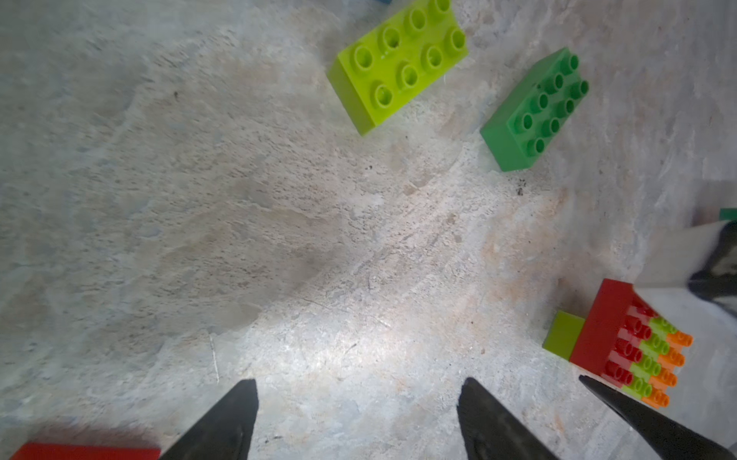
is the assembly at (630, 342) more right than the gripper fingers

Yes

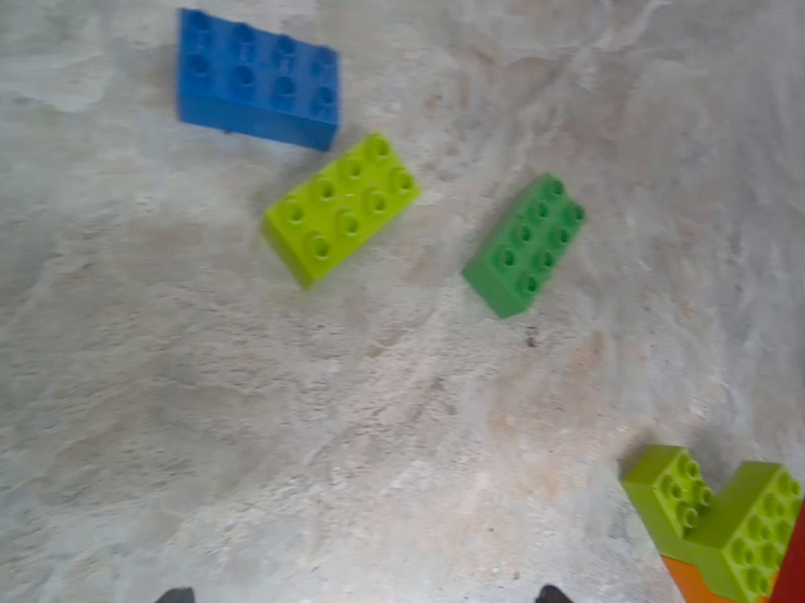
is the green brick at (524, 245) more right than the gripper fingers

Yes

